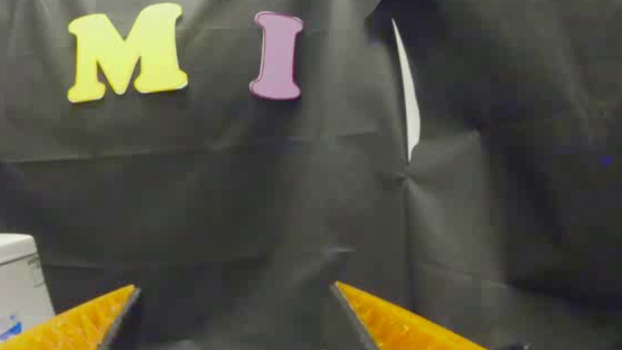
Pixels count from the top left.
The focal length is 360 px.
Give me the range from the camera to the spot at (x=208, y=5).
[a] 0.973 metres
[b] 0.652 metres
a

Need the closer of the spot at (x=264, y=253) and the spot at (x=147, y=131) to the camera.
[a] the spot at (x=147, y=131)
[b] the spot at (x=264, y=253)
a

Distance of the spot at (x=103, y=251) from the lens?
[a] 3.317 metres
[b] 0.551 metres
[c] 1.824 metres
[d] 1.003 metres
d

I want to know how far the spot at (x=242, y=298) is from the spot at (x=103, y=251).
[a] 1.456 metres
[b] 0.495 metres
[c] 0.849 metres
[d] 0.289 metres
b

